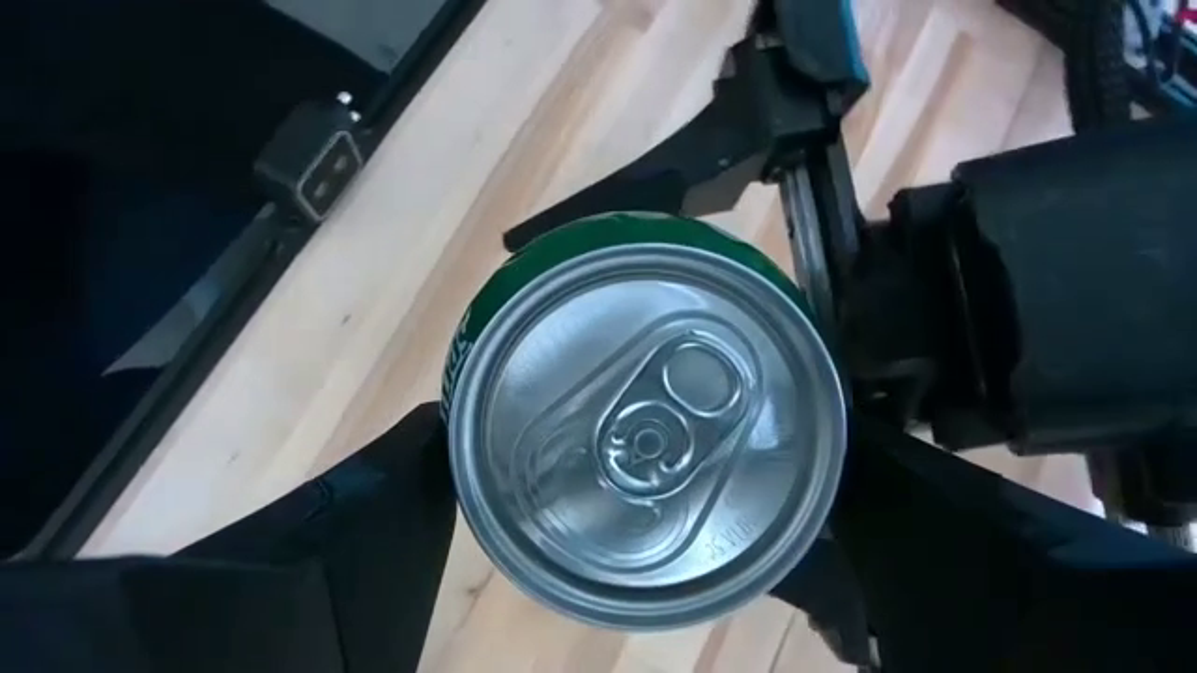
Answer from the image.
width of the green can in scene: 58 mm
